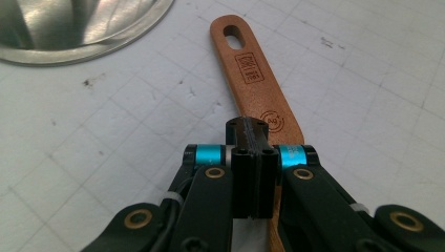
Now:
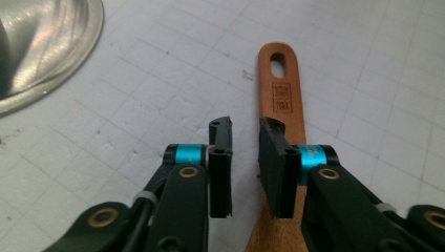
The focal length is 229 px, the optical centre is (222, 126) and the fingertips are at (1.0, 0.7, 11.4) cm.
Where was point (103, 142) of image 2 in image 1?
[186, 92]
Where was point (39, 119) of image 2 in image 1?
[123, 66]
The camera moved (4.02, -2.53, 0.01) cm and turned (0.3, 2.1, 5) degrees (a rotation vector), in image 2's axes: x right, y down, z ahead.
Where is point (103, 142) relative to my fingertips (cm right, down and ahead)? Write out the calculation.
Same point in image 1: (186, 92)
Lens distortion: small
With the camera's turn undone = (186, 92) rotated by (-0.3, -2.1, -5) degrees = (175, 97)
Shift in x = 175 − 103 = 72 px
Pixels from centre = 175 − 222 = -47 px
Depth = (focal length × move right − pixels from centre × move ahead) ÷ shift = (229 × 4.02 − (-47) × 0.01) ÷ 72 = (920.58 − (-0.47)) ÷ 72 = 921.05 ÷ 72 = 12.8 cm
Right of the camera = (x − centre x) × depth ÷ focal length = (103 − 222) × 12.8 ÷ 229 = -6.7 cm
Down from the camera = (y − centre y) × depth ÷ focal length = (142 − 126) × 12.8 ÷ 229 = 0.9 cm
Offset = (right, down, depth) − fingertips = (-6.7, 0.9, 12.8) − (1.0, 0.7, 11.4) = (-7.7, 0.2, 1.4) cm
If I closed now, would that point be between the fingertips? no
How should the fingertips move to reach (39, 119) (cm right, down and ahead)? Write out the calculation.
Same point in image 1: (123, 66)
Lens distortion: small
With the camera's turn undone = (123, 66) rotated by (-0.3, -2.1, -5) degrees = (108, 76)
Shift in x = 108 − 39 = 69 px
Pixels from centre = 108 − 222 = -114 px
Depth = (focal length × move right − pixels from centre × move ahead) ÷ shift = (229 × 4.02 − (-114) × 0.01) ÷ 69 = (920.58 − (-1.14)) ÷ 69 = 921.72 ÷ 69 = 13.4 cm
Right of the camera ≈ -10.9 cm
Down from the camera ≈ -0.4 cm
Offset = (right, down, depth) − fingertips = (-10.9, -0.4, 13.4) − (1.0, 0.7, 11.4) = (-11.9, -1.1, 2.0) cm
If I closed now, would that point be between the fingertips? no
